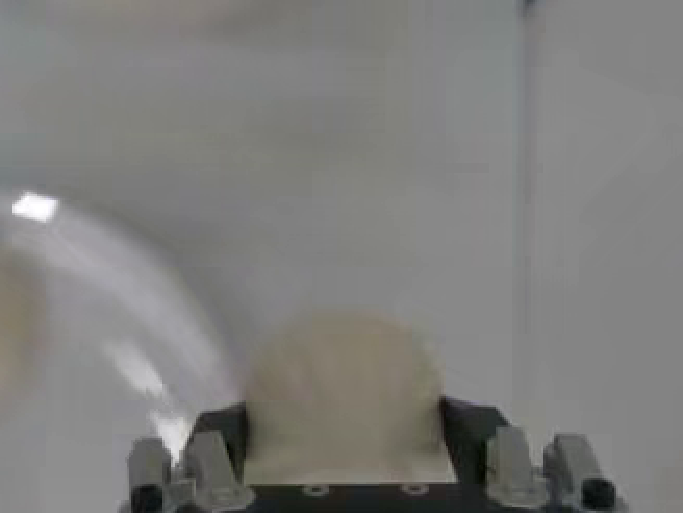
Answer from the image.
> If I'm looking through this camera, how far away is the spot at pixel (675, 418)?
41.1 cm.
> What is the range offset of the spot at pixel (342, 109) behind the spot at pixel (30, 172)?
10.2 cm.
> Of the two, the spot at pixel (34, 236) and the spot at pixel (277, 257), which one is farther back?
The spot at pixel (277, 257).
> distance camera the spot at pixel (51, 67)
41.9 cm.
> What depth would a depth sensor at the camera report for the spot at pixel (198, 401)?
42.1 cm.
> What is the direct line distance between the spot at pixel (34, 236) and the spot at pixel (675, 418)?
39.2 cm.
